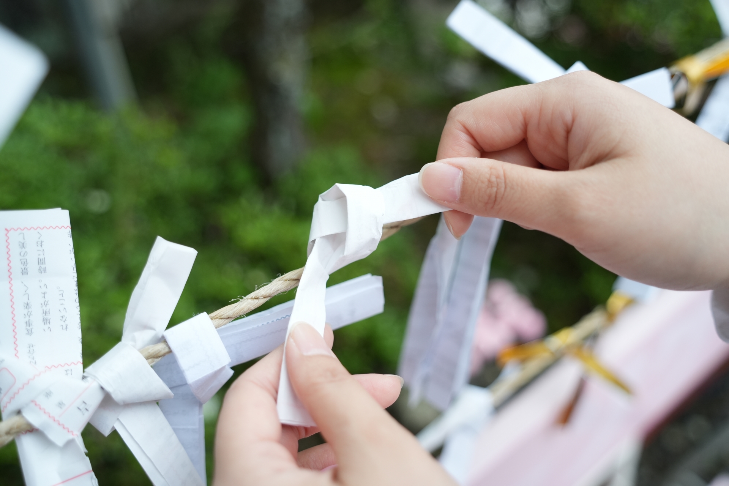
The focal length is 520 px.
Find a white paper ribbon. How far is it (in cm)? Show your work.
Pixel: (340, 248)
Edges: (279, 417), (412, 174)
Size in pixels = √((412 − 279)² + (417 − 174)²) = 277 px
Real size ≈ 9.8 cm
Distance = focal length × real size / size in pixels = 520 × 9.8 / 277 = 18.4 cm
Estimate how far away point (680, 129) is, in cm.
19.2
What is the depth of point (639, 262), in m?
0.194
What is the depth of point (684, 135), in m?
0.191
